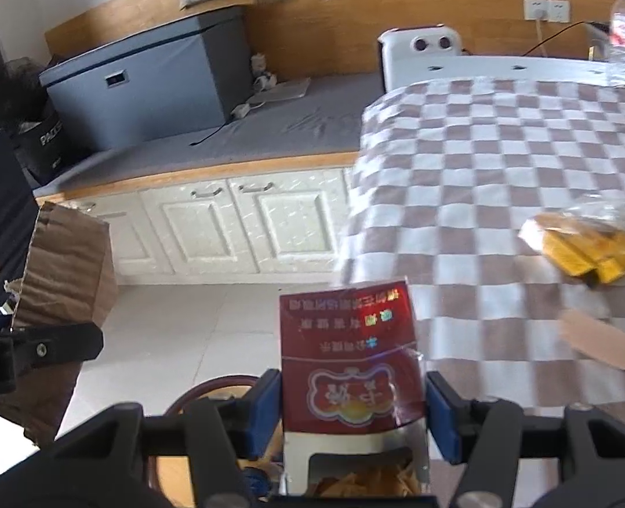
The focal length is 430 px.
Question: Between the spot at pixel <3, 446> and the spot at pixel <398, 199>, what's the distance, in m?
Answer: Straight line: 1.621 m.

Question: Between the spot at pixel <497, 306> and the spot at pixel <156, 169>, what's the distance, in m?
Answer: Straight line: 1.148 m.

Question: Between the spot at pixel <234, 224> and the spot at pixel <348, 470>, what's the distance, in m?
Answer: Straight line: 1.278 m.

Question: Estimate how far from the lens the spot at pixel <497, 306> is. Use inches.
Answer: Approximately 12.8 in.

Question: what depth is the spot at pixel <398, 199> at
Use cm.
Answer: 46.8 cm.

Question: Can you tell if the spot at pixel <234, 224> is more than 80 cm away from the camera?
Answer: Yes

